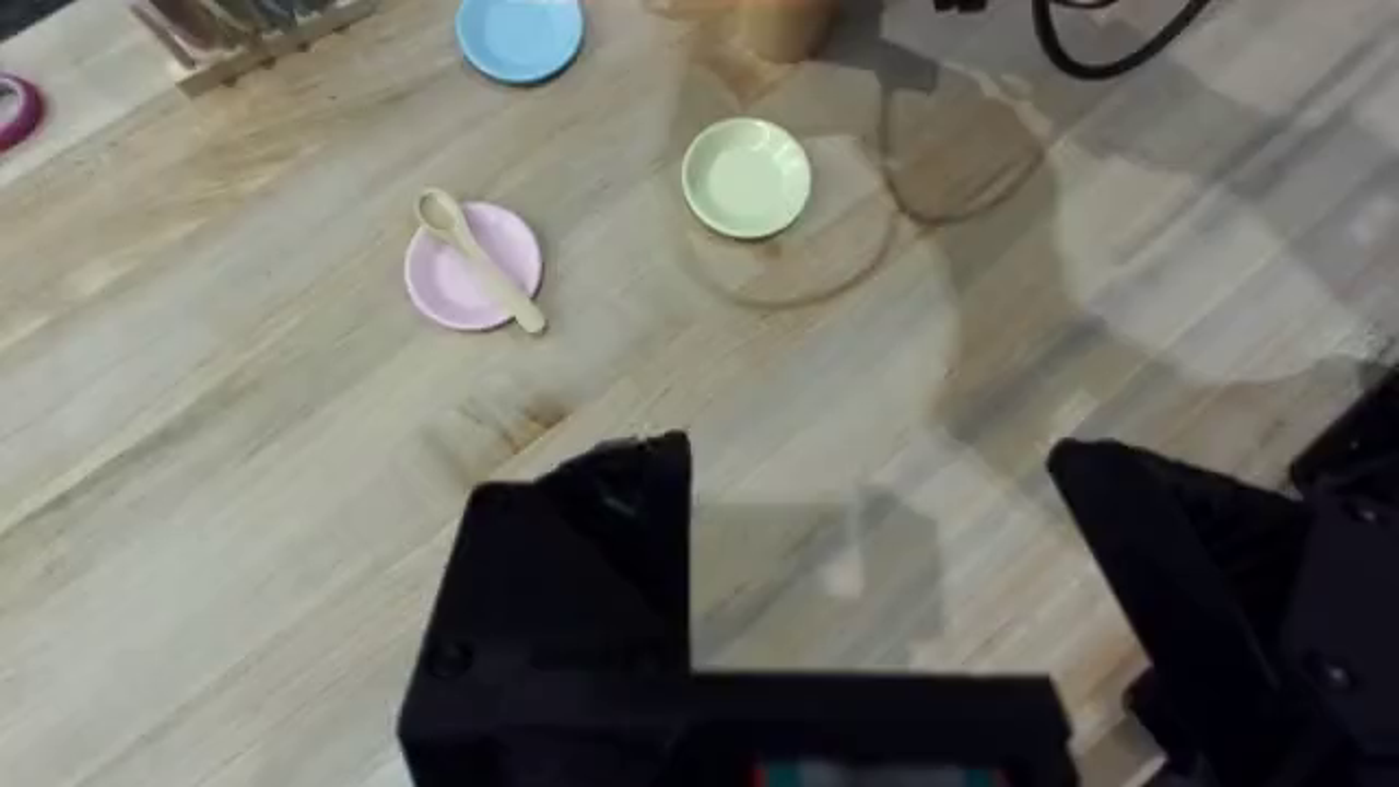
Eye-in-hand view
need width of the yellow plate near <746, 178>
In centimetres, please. 8 centimetres
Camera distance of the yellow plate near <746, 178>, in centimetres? 50 centimetres
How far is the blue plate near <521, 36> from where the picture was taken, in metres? 0.51 metres
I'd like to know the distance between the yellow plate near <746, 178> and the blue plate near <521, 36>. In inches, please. 7 inches
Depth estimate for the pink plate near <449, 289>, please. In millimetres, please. 471 millimetres
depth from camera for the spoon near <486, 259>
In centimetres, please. 47 centimetres
